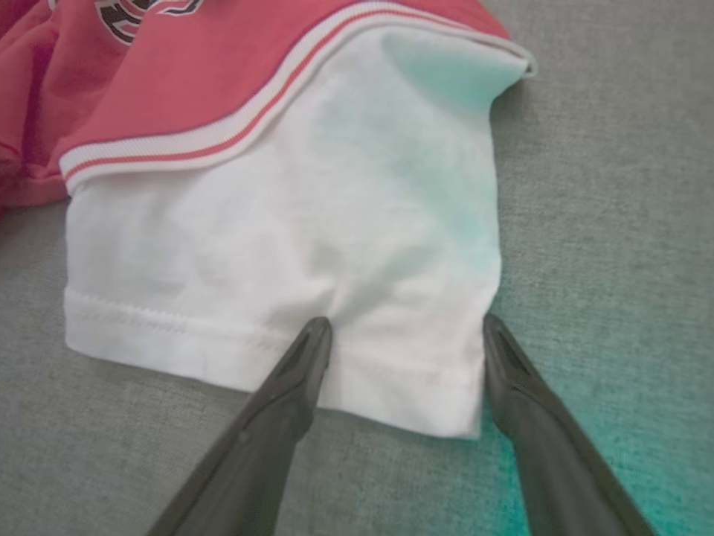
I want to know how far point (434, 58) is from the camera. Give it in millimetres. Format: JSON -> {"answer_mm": 105}
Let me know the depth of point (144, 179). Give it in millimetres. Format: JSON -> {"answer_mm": 127}
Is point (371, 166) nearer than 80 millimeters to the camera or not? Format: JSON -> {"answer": false}
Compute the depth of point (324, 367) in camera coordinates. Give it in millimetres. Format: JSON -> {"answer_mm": 97}
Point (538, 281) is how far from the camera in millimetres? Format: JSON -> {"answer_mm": 95}
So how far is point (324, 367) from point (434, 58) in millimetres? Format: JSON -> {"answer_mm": 91}
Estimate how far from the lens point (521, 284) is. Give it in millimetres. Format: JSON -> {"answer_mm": 96}
